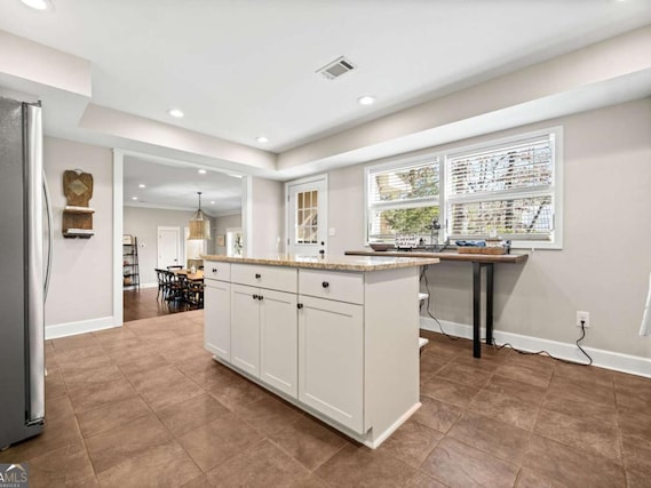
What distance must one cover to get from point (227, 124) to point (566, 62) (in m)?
3.36

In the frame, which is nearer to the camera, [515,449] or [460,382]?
[515,449]

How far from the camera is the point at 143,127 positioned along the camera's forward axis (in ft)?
11.6

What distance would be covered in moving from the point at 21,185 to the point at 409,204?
3.58 metres

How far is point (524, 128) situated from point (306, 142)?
8.74 ft

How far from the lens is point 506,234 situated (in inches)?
125

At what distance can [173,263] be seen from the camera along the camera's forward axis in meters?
10.1

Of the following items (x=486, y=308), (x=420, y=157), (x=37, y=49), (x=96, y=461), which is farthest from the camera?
(x=420, y=157)

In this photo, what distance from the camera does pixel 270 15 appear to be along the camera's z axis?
1983 mm

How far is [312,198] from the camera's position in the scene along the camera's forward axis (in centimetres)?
521

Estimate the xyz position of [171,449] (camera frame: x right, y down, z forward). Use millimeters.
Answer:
(-798, 1063, 1568)

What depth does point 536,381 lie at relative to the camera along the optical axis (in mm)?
2366

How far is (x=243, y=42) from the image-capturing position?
2.25 meters

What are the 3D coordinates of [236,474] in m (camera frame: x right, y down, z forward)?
(-0.41, 1.06, 1.39)

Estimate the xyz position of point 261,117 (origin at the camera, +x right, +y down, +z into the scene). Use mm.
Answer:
(-752, -1488, 3565)

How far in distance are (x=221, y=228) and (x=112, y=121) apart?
28.8 feet

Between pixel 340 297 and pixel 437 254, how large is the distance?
67.9 inches

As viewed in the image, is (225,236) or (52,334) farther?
(225,236)

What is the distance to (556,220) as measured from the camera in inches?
113

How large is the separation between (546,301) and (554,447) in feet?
5.51

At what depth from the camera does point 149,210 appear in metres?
9.68

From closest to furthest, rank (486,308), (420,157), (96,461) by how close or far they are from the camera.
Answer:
(96,461) → (486,308) → (420,157)

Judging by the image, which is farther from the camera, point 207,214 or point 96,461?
point 207,214
